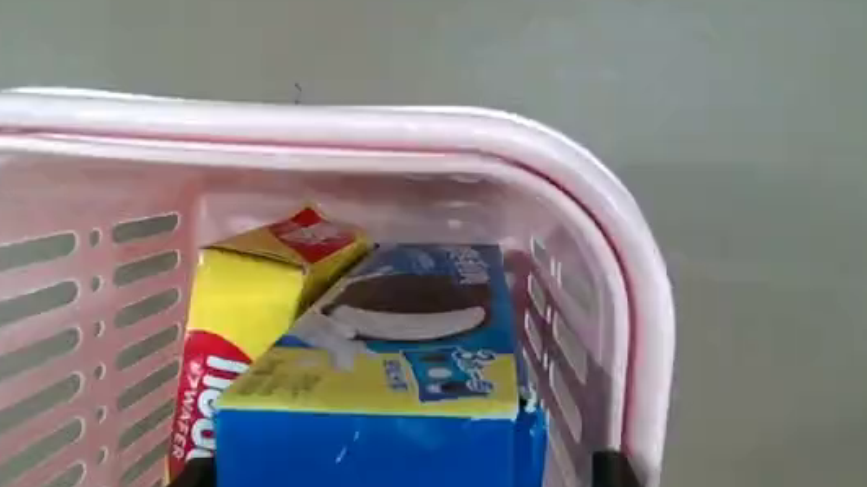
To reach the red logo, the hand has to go left.
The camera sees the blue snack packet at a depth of 12 cm.
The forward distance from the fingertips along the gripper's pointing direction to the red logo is 5 cm.
